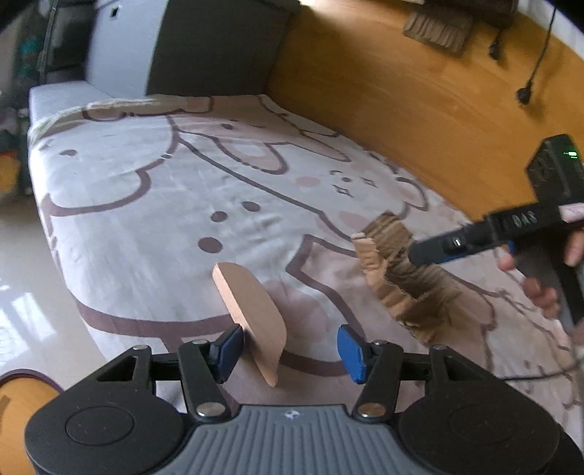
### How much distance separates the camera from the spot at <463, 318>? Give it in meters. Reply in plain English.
0.270 meters.

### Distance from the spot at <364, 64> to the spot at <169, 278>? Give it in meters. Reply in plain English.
It comes to 0.617 meters.

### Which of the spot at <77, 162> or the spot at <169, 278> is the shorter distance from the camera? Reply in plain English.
The spot at <169, 278> is nearer.

